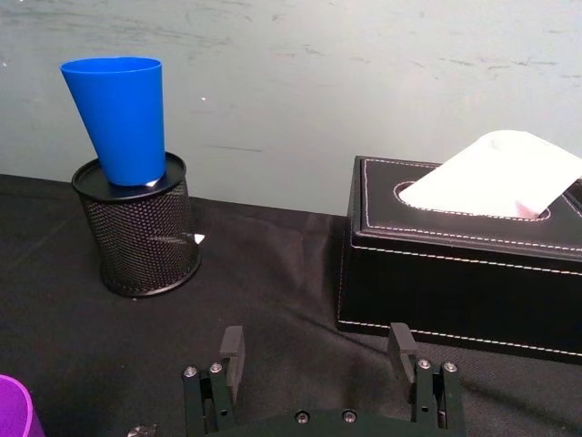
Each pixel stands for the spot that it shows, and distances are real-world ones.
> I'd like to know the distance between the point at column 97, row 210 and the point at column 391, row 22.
48.7 centimetres
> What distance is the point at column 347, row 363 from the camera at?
25.6 centimetres
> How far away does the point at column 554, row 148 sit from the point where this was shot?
24.3 centimetres
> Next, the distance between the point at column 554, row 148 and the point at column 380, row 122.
38.8 centimetres
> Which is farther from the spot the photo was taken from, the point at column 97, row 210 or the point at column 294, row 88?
the point at column 294, row 88
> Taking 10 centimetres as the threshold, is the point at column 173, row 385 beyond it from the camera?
yes
